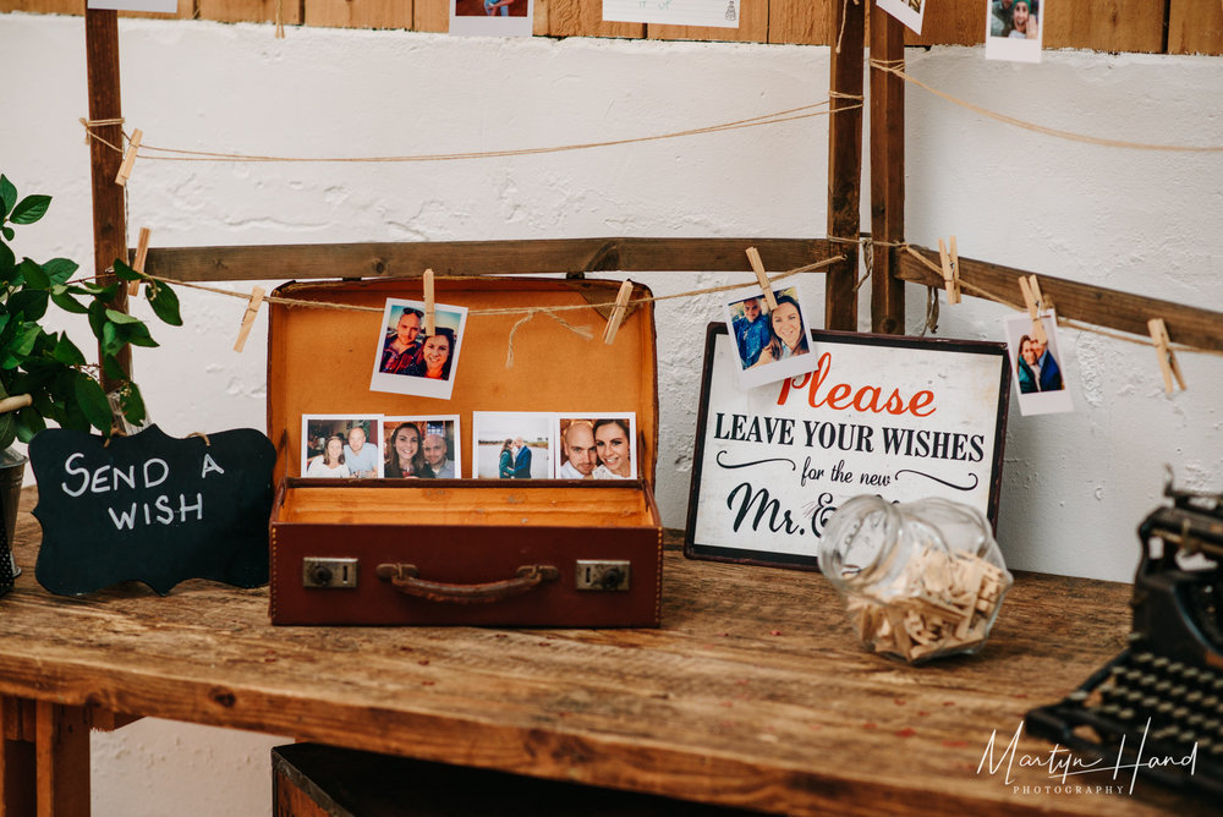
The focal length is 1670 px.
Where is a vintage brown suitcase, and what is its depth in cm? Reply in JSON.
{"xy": [462, 516], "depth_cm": 185.7}
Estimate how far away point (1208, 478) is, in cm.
190.4
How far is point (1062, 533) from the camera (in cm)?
196.7
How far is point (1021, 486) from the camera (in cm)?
197.5
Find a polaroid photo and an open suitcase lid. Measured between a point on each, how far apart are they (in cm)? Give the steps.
Polaroid photo: at (1037, 366), depth ≈ 172.0 cm
Open suitcase lid: at (481, 369), depth ≈ 190.5 cm
Offset in the image plane ≈ 58.9 cm
Depth offset = 190.5 − 172.0 = 18.5 cm
Straight-line distance = √(offset in the image plane² + depth offset²) = √(58.9² + 18.5²) = 61.7 cm
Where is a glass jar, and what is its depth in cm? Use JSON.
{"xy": [915, 574], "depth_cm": 161.7}
